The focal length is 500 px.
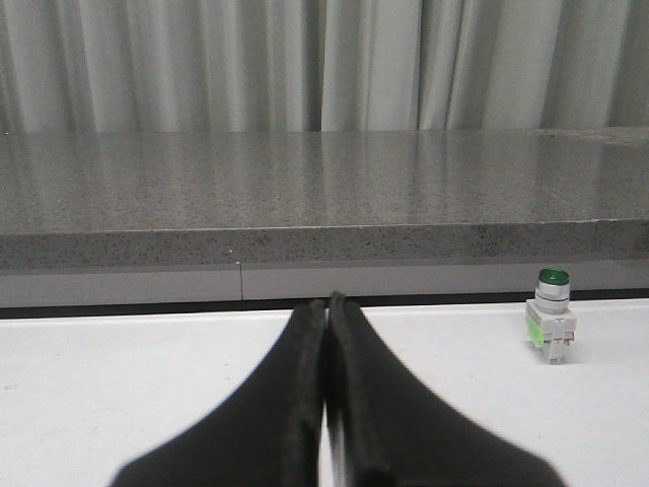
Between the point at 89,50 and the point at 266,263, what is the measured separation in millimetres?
780

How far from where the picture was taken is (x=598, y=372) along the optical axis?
1.423 feet

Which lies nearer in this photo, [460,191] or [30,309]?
[30,309]

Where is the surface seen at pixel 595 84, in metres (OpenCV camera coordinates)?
(0.623, -0.314, 1.155)

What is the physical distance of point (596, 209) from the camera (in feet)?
1.80

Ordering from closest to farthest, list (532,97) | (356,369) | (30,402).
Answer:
(356,369) < (30,402) < (532,97)

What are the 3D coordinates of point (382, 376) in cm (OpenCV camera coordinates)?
(1.0, 2.6, 8.4)

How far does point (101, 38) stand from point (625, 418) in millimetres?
1100

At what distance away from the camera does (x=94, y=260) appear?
516 mm

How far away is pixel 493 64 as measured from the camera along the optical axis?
1.14 metres

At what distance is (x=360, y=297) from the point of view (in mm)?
560

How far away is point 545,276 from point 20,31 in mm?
1092

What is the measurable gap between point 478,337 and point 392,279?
0.11 m

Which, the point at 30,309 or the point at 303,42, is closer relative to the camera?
the point at 30,309

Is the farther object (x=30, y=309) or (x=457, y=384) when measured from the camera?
(x=30, y=309)

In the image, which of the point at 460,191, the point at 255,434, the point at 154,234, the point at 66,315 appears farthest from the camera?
the point at 460,191

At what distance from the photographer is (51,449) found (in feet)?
1.18

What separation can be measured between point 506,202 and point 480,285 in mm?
105

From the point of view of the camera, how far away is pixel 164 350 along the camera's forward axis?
0.48 meters

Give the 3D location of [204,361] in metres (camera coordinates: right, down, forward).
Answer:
(-0.111, 0.129, 0.459)

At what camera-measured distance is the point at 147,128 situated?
113.9 cm

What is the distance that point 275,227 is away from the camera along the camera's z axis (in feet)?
1.69

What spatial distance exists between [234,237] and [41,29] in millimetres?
834
